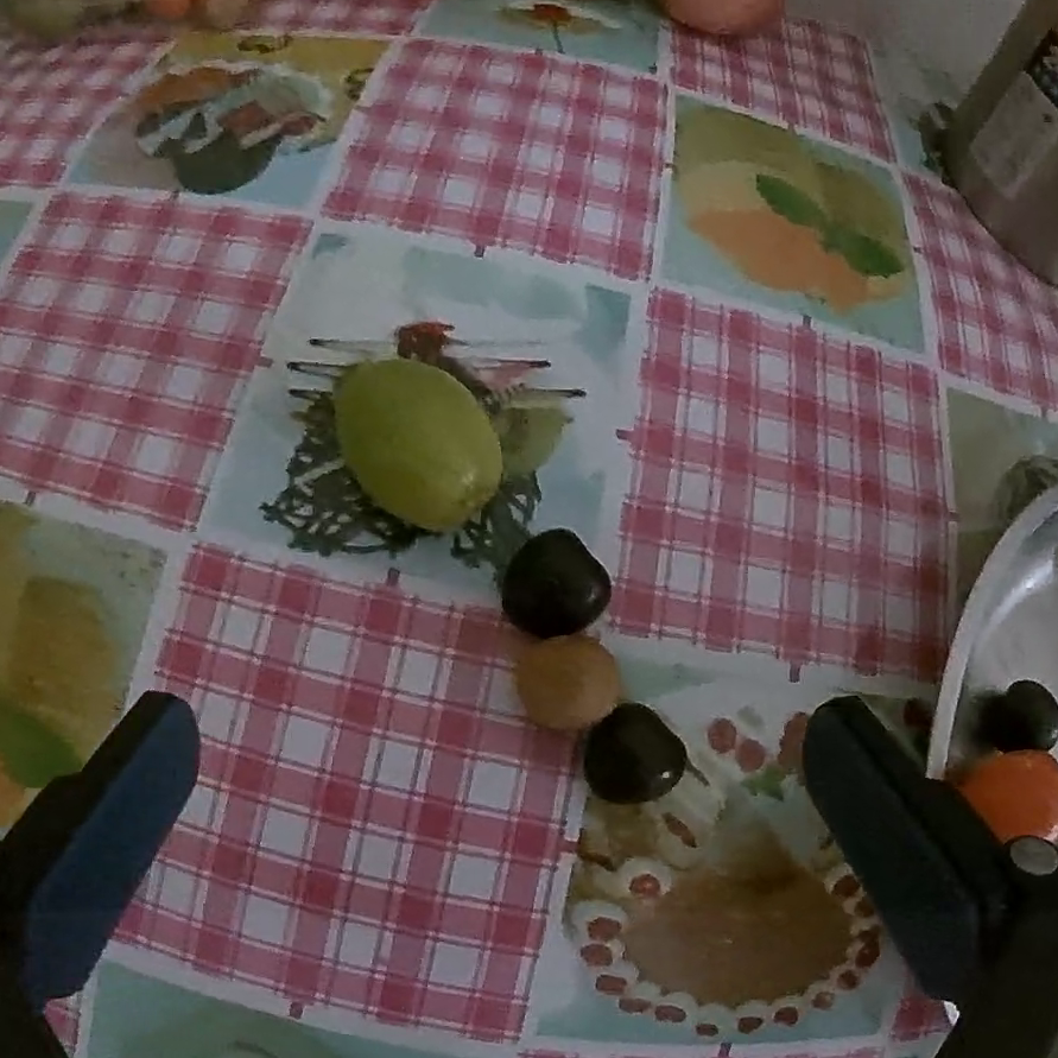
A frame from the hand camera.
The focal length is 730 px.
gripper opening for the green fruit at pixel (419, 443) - 1.5 inches
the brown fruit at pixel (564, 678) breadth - 1.0 inches
